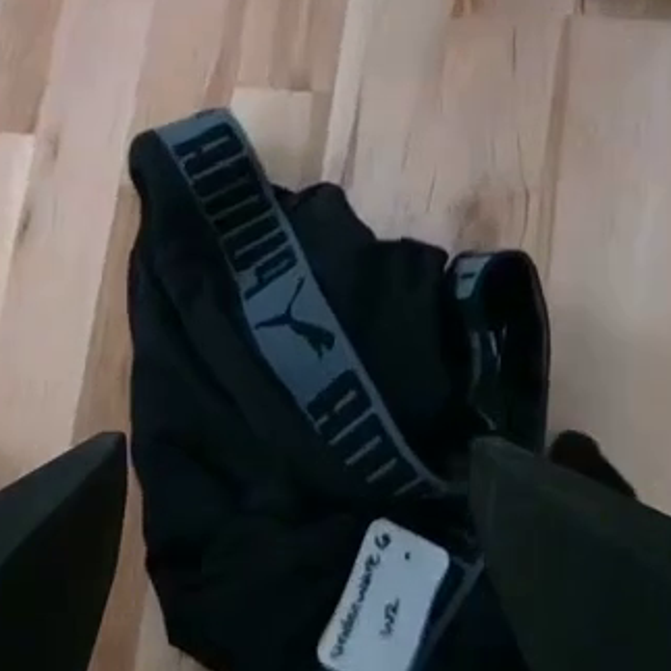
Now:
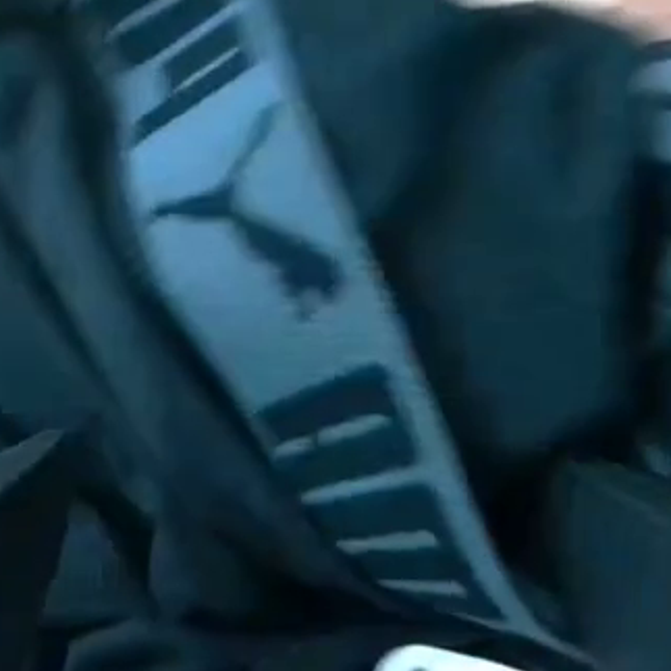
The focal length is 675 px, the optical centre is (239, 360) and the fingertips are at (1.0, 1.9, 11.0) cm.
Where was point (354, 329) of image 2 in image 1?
[340, 358]
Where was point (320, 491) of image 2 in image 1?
[336, 437]
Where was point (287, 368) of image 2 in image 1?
[316, 382]
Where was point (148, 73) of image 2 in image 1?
[252, 271]
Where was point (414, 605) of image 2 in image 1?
[380, 489]
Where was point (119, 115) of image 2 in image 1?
[239, 288]
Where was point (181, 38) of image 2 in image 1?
[265, 256]
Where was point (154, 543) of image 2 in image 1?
[250, 487]
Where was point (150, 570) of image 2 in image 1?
[247, 499]
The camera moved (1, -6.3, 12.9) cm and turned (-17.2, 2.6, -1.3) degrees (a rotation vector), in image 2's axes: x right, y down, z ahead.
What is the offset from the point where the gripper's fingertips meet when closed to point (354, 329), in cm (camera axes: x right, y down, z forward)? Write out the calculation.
Same point in image 1: (340, 358)
Lens distortion: small
Corrected for the turn = (340, 358) rotated by (17.2, -2.6, 1.3) degrees = (315, 152)
Parallax in y = 152 − 329 = -177 px
Pixels from centre = 152 − 360 = -208 px
Depth = (focal length × move down − pixels from centre × move ahead) ÷ parallax = (675 × (-6.3) − (-208) × 12.9) ÷ (-177) = (-4252.5 − (-2683.2)) ÷ (-177) = -1569.3 ÷ (-177) = 8.9 cm
Right of the camera = (x − centre x) × depth ÷ focal length = (354 − 239) × 8.9 ÷ 675 = 1.5 cm
Down from the camera = (y − centre y) × depth ÷ focal length = (329 − 360) × 8.9 ÷ 675 = -0.4 cm
From the fingertips = (right, down, depth) − fingertips = (1.5, -0.4, 8.9) − (1.0, 1.9, 11.0) = (0.5, -2.3, -2.1) cm
Between the fingers? no
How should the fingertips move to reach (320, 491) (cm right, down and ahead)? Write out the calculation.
Same point in image 1: (336, 437)
Lens distortion: small
Corrected for the turn = (336, 437) rotated by (17.2, -2.6, 1.3) degrees = (306, 235)
Parallax in y = 235 − 491 = -256 px
Pixels from centre = 235 − 360 = -125 px
Depth = (focal length × move down − pixels from centre × move ahead) ÷ parallax = (675 × (-6.3) − (-125) × 12.9) ÷ (-256) = (-4252.5 − (-1612.5)) ÷ (-256) = -2640 ÷ (-256) = 10.3 cm
Right of the camera = (x − centre x) × depth ÷ focal length = (320 − 239) × 10.3 ÷ 675 = 1.2 cm
Down from the camera = (y − centre y) × depth ÷ focal length = (491 − 360) × 10.3 ÷ 675 = 2.0 cm
From the fingertips = (right, down, depth) − fingertips = (1.2, 2.0, 10.3) − (1.0, 1.9, 11.0) = (0.2, 0.1, -0.7) cm
Between the fingers? yes
